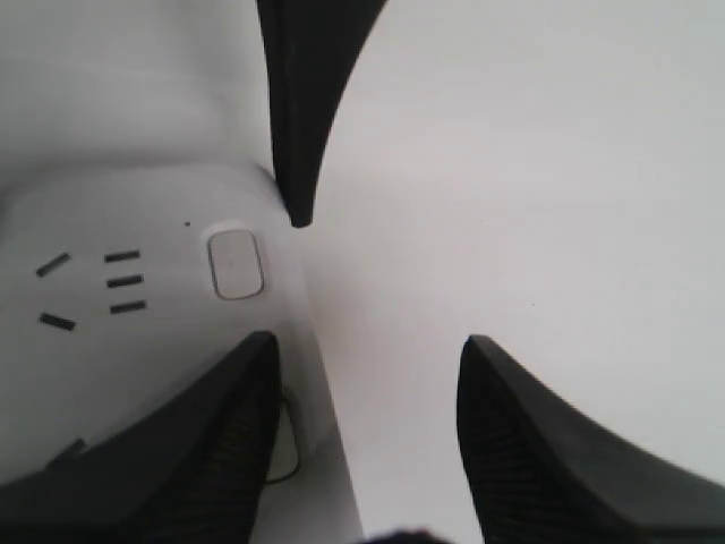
Teleop here, how wide is the end switch so I can set the jaws? (Unit: mm) No need to be exact. Leave out the unit. 11
The power strip seen at [136, 215] from the end switch seen at [235, 263], distance? (Unit: mm) No need to be exact. Leave out the unit. 24
I need the length of the end switch. (Unit: mm) No need to be exact. Leave out the unit. 17
